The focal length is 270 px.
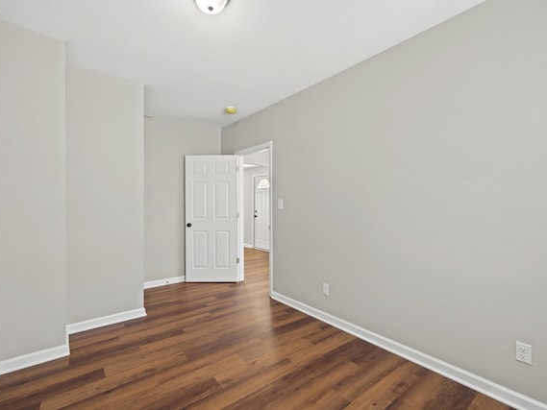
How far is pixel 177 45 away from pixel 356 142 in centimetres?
181

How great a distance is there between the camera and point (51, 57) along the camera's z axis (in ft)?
6.89

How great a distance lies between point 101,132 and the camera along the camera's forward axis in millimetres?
2642

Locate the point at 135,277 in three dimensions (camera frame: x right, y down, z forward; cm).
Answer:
(-153, 81, 290)

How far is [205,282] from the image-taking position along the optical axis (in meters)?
4.20

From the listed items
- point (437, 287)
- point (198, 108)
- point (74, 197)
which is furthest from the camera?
point (198, 108)

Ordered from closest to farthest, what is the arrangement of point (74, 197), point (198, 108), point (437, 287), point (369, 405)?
1. point (369, 405)
2. point (437, 287)
3. point (74, 197)
4. point (198, 108)

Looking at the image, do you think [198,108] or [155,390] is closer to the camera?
[155,390]

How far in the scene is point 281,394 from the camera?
177cm

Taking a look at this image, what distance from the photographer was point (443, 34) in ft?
6.64

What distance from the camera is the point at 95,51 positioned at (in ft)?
7.58

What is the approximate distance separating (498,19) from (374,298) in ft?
7.23

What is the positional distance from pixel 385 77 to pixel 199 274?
11.8 feet

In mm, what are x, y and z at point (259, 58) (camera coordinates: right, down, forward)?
(-137, -1350, 2463)

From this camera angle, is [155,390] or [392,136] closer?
[155,390]

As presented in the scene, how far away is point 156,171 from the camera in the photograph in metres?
4.05

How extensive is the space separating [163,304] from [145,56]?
274 centimetres

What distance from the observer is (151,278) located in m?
3.95

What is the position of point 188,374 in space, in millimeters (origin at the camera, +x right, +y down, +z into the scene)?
(-621, 1242, 1937)

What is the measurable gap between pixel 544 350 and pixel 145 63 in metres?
3.67

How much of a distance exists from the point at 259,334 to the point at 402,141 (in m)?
2.16

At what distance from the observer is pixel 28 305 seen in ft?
6.59

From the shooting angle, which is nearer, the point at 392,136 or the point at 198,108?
the point at 392,136
